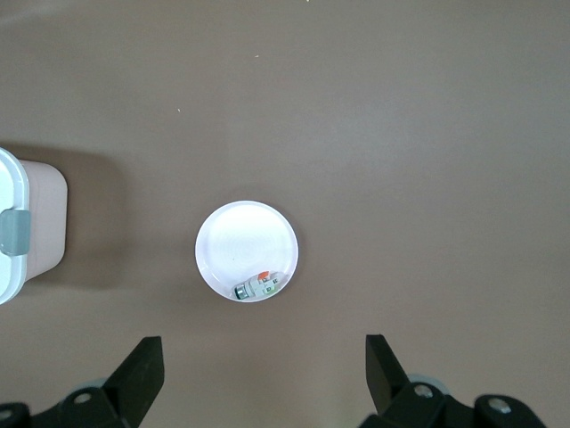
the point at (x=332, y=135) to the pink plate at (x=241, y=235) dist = 9.5 inches
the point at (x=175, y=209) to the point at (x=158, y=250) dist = 3.3 inches
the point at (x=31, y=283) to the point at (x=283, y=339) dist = 19.3 inches
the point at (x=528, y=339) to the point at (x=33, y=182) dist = 35.3 inches
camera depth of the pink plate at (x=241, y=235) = 24.7 inches
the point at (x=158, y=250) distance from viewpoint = 25.2 inches
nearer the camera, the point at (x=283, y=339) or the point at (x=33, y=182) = The point at (x=33, y=182)
